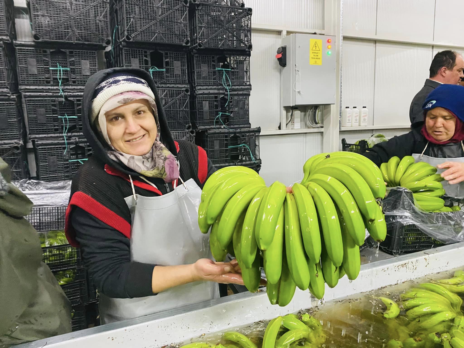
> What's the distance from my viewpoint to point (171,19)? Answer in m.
2.40 metres
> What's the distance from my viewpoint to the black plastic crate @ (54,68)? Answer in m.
2.20 metres
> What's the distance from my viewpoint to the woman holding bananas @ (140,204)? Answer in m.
1.15 metres
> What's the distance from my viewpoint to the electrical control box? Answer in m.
3.35 metres
